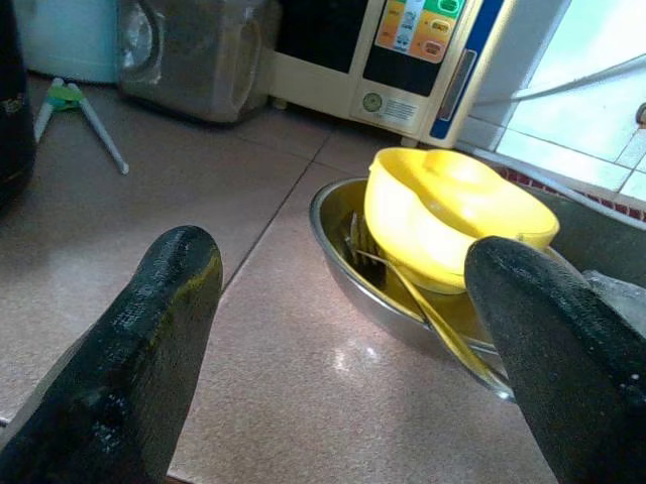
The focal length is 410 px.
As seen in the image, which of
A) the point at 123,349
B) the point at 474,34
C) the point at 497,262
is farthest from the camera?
the point at 474,34

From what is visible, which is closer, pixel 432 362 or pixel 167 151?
pixel 432 362

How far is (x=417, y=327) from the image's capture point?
162 millimetres

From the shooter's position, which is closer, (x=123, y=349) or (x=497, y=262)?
(x=123, y=349)

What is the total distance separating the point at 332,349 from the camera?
176mm

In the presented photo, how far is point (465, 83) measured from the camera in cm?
39.9

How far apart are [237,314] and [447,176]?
178 mm

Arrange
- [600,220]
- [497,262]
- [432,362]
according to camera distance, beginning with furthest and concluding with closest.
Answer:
[600,220] → [432,362] → [497,262]

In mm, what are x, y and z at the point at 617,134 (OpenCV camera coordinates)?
(399, -146, 549)

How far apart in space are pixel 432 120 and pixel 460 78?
0.047 m

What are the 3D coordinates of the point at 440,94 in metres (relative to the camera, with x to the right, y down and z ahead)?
(0.115, -0.148, 0.405)

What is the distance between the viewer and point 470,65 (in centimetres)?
39.1

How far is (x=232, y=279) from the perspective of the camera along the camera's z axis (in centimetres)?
19.7

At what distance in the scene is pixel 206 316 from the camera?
89mm

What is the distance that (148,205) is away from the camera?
23.2 cm

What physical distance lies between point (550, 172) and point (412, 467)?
1.800 feet

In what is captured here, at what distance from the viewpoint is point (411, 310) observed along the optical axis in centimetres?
16.5

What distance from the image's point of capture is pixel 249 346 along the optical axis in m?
0.166

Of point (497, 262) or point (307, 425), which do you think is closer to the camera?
point (497, 262)

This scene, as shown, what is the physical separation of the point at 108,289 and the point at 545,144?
587mm

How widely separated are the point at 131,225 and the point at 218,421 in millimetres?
122

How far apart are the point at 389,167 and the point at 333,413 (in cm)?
15.2

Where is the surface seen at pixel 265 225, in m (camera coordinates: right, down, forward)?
(-0.036, -0.010, 0.246)
